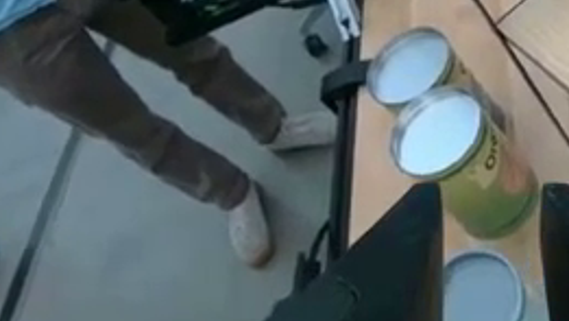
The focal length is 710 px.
Question: Need depth of the spot at pixel <38, 245> from the camera. Report lengths in feet.
Answer: 8.2

Question: Compute the depth difference, the spot at pixel <53, 204> minus the spot at pixel <116, 306>. Report lengths in feet.
Answer: 1.7

Question: How much is the distance from the spot at pixel <38, 245> to the spot at pixel <232, 151>? Report lengths in feet.
Answer: 2.6

Question: Can you estimate how far the spot at pixel <295, 123> is from the spot at pixel <53, 204>? Report lengths in feet.
Answer: 3.5

Question: What distance is the spot at pixel <114, 232> from the camera at? Report lengths in feet.
Answer: 7.5

Question: How far does the camera sit from the spot at pixel <271, 18>? Report lengths in feet.
Answer: 7.8

Question: How far is the spot at pixel <116, 306> located from the spot at pixel <114, 232>? Report lengths in feet.
Answer: 0.9

Question: What's the range from the camera to the spot at pixel <295, 123>? Report lengths in feet.
Answer: 6.3

